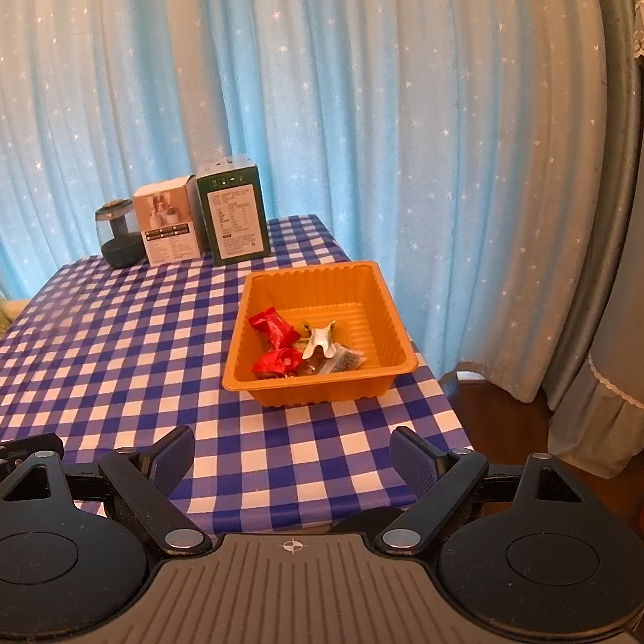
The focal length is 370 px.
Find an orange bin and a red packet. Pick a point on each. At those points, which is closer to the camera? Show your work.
Orange bin: pixel (349, 294), depth ≈ 61.8 cm
Red packet: pixel (281, 334), depth ≈ 51.7 cm
Depths: 51.7 < 61.8
Closer to the camera: red packet
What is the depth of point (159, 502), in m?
0.068
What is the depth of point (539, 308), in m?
1.098
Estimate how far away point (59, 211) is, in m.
1.123
